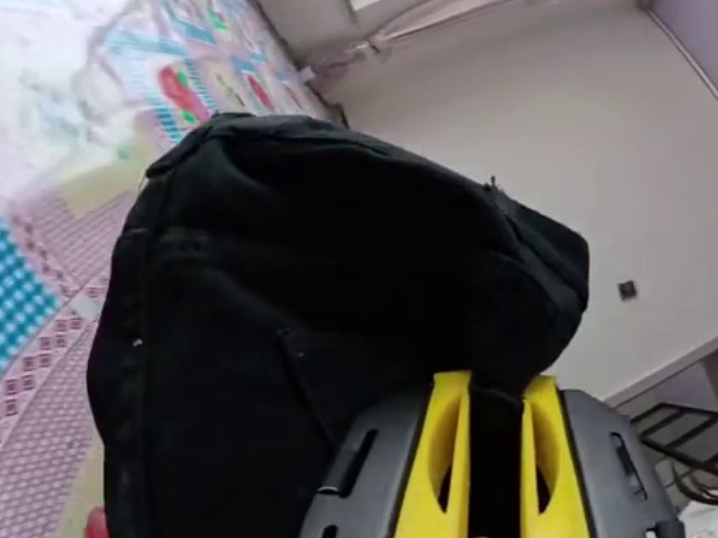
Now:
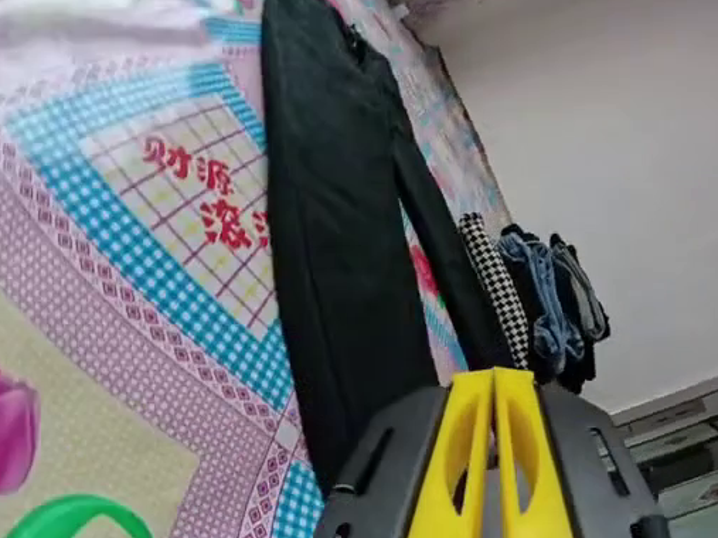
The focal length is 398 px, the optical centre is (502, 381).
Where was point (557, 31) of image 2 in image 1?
[452, 87]
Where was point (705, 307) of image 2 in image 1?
[600, 334]
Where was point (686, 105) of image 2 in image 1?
[572, 151]
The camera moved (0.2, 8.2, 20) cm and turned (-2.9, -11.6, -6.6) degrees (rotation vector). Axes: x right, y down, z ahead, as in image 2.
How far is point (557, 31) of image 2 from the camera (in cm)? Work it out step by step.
Same point in image 1: (452, 87)
Lens distortion: too large to triangulate
Estimated depth ≈ 163.2 cm
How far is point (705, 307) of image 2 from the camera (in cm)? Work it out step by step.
Same point in image 1: (600, 334)
Lens distortion: too large to triangulate
Estimated depth ≈ 174.5 cm
